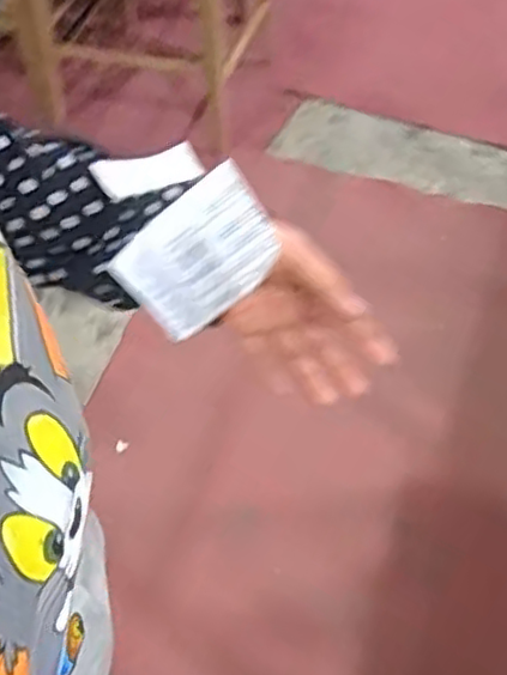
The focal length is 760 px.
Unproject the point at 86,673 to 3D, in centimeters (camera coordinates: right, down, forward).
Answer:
(-10.6, 21.4, 47.0)

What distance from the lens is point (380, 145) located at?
2094 millimetres

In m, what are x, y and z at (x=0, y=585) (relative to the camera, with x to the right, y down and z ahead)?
(-0.091, 0.090, 0.265)

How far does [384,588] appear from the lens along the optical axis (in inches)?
53.63

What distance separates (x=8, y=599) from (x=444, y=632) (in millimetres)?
1197

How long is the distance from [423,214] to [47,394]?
173.1 centimetres

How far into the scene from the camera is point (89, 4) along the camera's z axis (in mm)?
2172

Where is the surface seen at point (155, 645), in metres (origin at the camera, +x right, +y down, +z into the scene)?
(-0.161, 0.507, 1.220)

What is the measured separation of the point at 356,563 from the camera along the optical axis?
1.388 m

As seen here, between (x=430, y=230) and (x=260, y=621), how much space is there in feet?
3.458

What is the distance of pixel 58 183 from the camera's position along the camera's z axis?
0.461m

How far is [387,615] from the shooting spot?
133.1 cm

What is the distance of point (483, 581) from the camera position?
1.364 meters

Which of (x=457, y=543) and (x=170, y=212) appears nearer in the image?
(x=170, y=212)

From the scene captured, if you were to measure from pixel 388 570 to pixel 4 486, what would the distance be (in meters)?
1.212

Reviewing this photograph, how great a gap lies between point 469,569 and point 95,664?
1.039 meters

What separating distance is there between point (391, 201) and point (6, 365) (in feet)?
5.827

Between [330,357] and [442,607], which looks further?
[442,607]

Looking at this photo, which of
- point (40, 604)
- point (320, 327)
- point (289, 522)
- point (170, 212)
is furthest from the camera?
point (289, 522)

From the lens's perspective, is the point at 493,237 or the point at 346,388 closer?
the point at 346,388

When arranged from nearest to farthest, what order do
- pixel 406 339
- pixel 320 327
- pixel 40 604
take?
pixel 40 604 < pixel 320 327 < pixel 406 339

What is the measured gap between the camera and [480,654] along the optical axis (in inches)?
50.63

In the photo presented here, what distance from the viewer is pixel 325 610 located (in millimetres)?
1327
